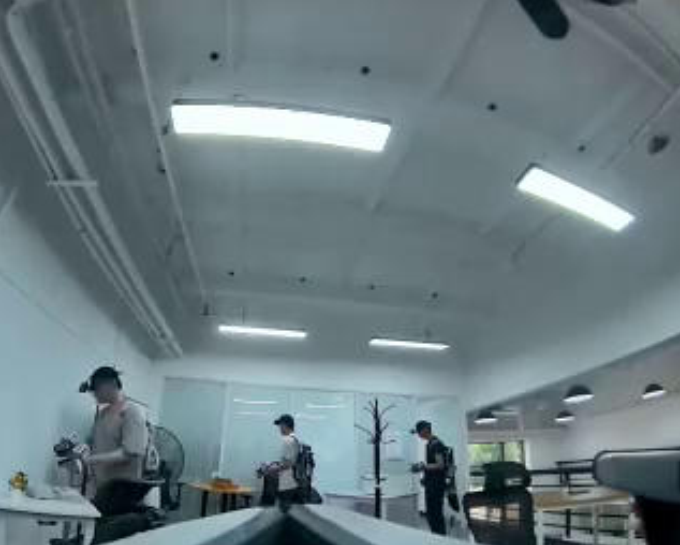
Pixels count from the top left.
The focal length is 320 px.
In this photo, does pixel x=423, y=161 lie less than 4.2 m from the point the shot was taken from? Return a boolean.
True
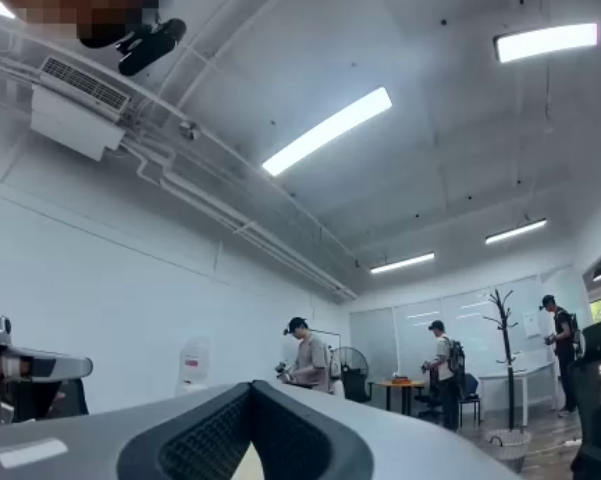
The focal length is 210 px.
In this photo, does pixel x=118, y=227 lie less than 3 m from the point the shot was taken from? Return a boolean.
True
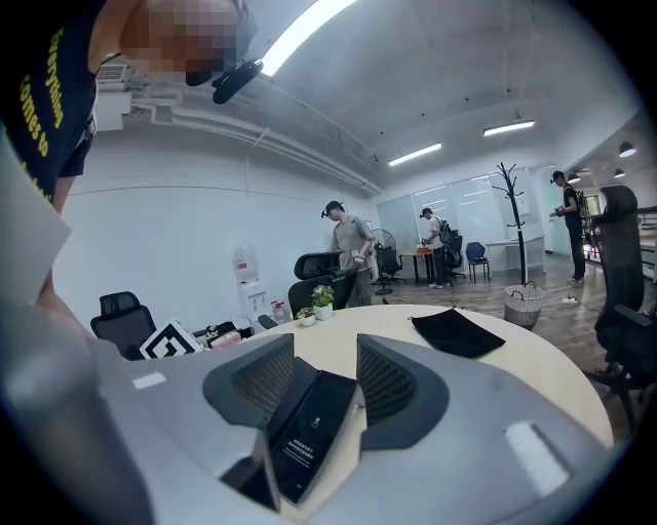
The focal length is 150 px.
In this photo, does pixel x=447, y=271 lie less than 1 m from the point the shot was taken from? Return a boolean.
False
